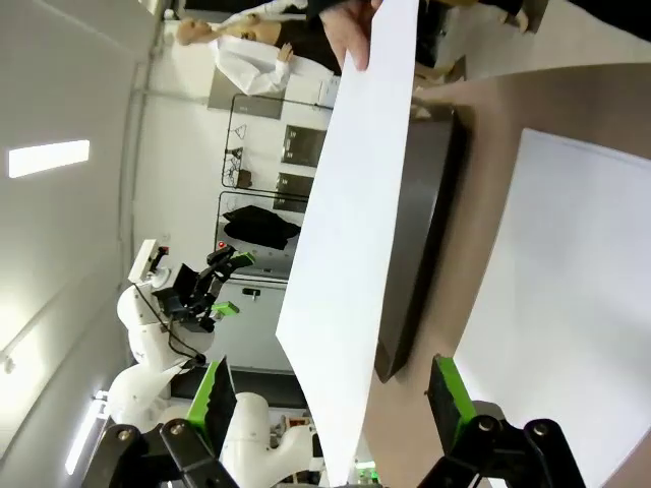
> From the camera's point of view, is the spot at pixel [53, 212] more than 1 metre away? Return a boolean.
True
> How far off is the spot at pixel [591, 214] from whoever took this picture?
0.22 metres
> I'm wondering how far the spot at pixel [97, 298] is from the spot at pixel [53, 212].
1.30 metres
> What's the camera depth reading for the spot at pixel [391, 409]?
0.52 metres
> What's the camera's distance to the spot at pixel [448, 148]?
0.40 metres
